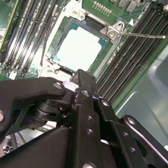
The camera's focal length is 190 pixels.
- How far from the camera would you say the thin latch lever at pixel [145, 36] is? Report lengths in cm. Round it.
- Around 22 cm.
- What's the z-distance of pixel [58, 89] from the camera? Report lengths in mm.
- Estimated at 115 mm.
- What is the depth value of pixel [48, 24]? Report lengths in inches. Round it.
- Roughly 8 in from the viewpoint.
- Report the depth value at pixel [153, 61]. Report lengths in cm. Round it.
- That's 25 cm.
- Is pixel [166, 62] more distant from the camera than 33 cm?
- No
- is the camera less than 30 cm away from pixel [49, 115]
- Yes
